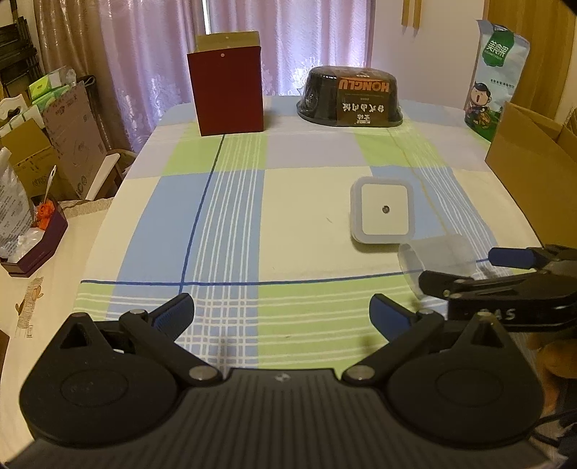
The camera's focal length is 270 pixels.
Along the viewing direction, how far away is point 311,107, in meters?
0.433 meters
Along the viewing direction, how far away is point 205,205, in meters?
0.303 meters
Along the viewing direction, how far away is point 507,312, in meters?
0.110 meters
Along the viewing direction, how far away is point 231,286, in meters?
0.232 meters
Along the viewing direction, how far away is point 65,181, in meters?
0.710 meters
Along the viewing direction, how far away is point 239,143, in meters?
0.396 meters
